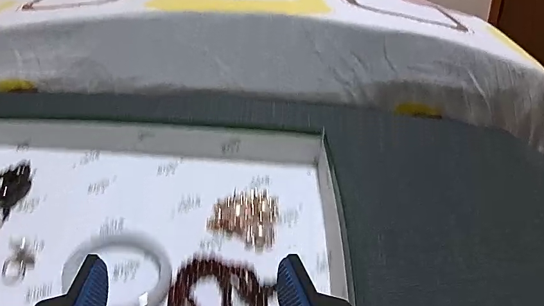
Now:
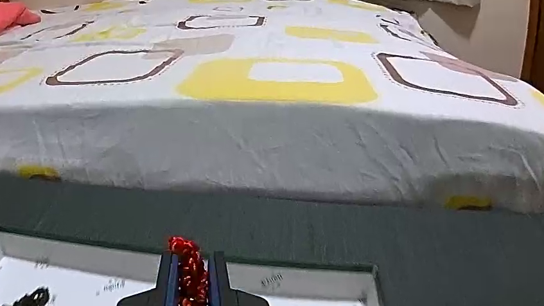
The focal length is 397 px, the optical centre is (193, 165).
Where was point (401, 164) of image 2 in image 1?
[352, 70]
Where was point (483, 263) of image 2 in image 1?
[431, 154]
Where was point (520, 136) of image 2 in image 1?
[467, 53]
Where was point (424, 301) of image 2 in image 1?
[374, 175]
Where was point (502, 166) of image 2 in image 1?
[450, 78]
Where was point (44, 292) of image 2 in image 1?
[26, 167]
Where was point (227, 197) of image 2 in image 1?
[191, 96]
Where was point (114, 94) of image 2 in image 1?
[87, 12]
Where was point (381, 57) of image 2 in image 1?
out of view
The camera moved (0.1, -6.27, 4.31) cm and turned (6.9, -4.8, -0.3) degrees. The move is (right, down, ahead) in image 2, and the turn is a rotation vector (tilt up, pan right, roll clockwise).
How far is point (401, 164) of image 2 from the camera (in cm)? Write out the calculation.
In image 1: (352, 70)
Lens distortion: too large to triangulate
Depth: about 41.1 cm
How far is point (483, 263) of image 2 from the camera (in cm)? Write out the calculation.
In image 1: (431, 154)
Lens distortion: too large to triangulate
Depth: about 30.0 cm
